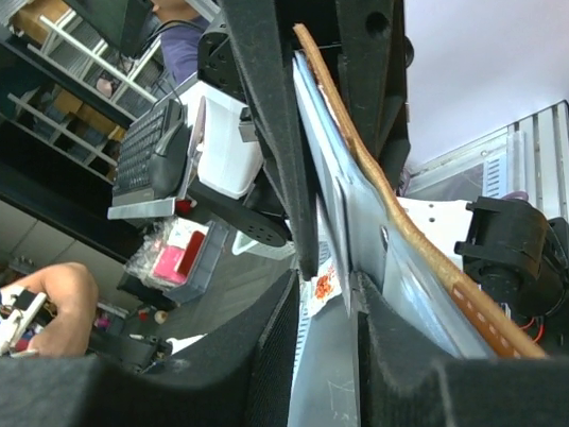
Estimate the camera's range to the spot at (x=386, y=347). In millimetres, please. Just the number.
81
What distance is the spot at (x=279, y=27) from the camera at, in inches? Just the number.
6.1
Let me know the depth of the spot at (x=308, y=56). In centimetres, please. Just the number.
15.3
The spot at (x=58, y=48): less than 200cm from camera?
No
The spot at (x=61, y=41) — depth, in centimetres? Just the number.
403.1
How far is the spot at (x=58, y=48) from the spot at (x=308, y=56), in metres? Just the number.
4.536
